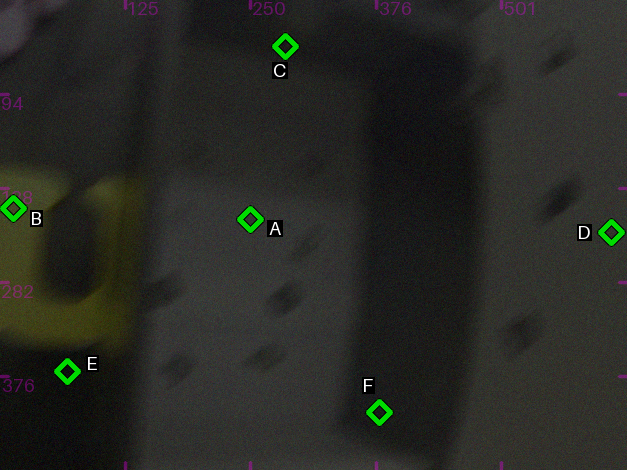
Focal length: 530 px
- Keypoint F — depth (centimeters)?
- About 68.9 centimetres.
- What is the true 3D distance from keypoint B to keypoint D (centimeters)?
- About 82.5 centimetres.
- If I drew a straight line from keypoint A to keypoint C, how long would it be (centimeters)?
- About 30.3 centimetres.
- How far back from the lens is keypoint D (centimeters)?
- About 41.4 centimetres.
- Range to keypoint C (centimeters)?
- About 73.5 centimetres.
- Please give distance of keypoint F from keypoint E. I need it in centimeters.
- About 49.8 centimetres.
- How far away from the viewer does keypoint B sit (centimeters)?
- About 74.0 centimetres.
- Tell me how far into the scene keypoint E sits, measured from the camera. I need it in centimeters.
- About 74.1 centimetres.
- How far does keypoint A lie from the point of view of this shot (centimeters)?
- About 74.8 centimetres.
